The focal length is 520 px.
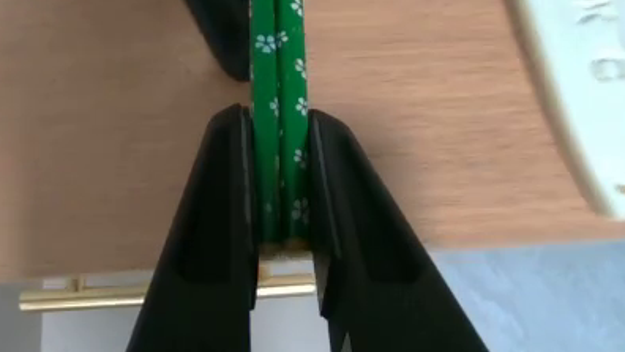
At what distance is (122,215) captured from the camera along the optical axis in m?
0.148

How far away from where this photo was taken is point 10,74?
0.151 meters

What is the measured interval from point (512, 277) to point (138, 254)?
899 mm

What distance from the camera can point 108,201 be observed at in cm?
14.8

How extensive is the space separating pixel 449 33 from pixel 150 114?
0.104 meters

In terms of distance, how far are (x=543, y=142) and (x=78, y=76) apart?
0.151m

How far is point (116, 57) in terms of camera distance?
0.521ft

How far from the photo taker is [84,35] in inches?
6.25

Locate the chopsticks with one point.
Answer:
(273, 44)

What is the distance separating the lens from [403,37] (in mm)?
179

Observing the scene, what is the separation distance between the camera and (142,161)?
15.3 centimetres

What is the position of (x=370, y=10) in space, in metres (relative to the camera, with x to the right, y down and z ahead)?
(0.019, -0.057, 0.179)

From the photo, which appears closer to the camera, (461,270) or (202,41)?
(202,41)

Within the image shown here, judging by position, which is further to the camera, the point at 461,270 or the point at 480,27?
the point at 461,270

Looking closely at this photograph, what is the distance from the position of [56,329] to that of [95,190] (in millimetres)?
414

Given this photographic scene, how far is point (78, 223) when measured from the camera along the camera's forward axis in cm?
14.5

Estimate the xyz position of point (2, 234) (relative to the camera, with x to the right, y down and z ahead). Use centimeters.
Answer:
(-8.9, 1.7, 14.0)
